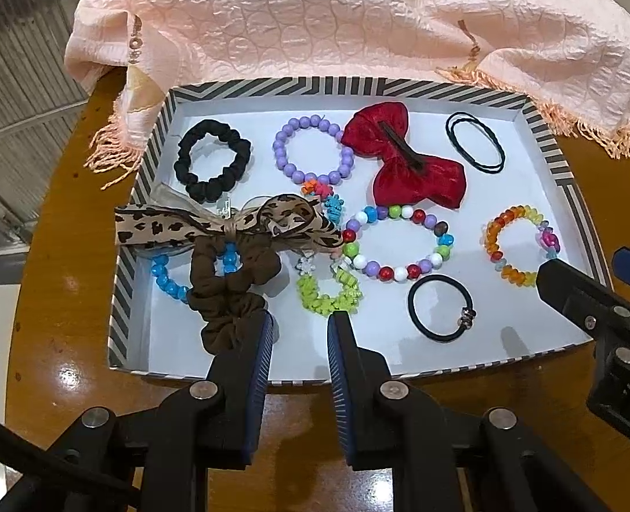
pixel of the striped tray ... x=565, y=178
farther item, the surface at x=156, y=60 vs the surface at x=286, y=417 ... surface at x=156, y=60
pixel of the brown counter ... x=69, y=306
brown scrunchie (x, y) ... x=232, y=288
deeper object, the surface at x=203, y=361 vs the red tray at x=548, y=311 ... Red tray not visible
